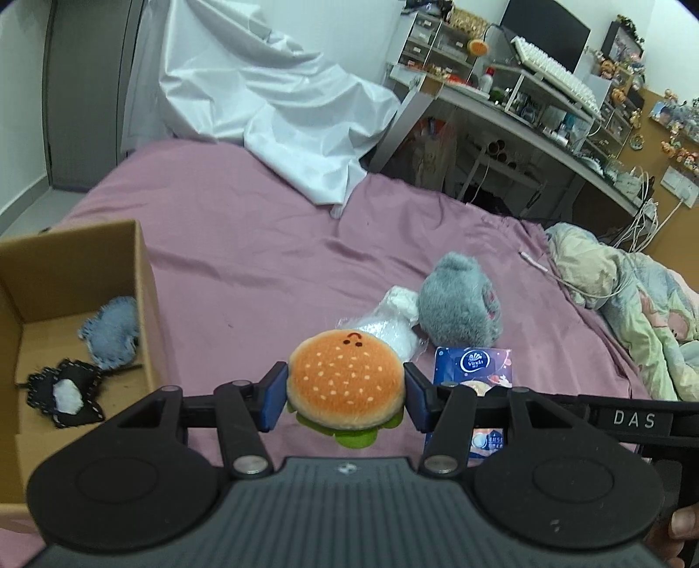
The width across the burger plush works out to 4.8 centimetres.
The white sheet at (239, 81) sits 60.2 centimetres from the camera.
